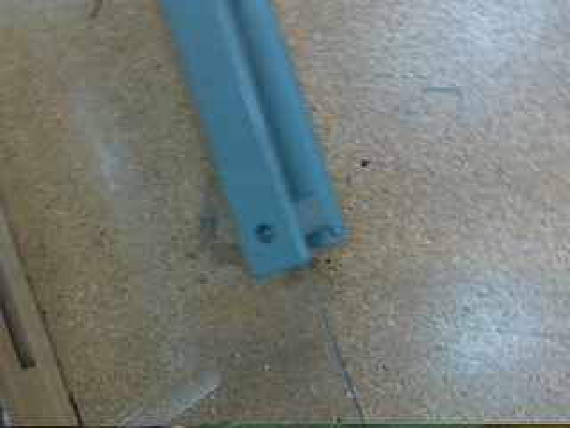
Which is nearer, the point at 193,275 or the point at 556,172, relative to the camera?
the point at 556,172

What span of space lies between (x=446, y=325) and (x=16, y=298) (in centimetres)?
21.6

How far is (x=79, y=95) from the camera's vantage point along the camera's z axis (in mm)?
277

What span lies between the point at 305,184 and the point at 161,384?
13.4cm

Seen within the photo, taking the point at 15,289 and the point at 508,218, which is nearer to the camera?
the point at 508,218

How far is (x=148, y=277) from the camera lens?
0.279m

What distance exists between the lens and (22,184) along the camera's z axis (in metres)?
0.290

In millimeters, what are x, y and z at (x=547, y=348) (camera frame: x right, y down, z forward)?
(111, 59, 240)

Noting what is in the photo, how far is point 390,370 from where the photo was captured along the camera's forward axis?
257 mm

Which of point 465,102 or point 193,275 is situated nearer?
point 465,102

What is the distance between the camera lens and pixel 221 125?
223mm

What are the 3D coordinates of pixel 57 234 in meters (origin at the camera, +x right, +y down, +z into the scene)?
(-0.124, 0.011, 0.288)

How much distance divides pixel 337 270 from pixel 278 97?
85 millimetres

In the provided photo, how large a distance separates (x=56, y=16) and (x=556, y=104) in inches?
9.41

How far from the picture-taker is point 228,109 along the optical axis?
0.222 m

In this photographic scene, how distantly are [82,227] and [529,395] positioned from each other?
0.230 meters

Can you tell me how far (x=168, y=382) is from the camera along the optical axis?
0.931 ft

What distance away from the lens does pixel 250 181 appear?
0.222 metres

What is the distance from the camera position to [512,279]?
9.43 inches

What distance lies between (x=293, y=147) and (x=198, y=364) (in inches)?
4.88

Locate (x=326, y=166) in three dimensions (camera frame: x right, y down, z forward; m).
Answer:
(0.015, -0.021, 0.253)
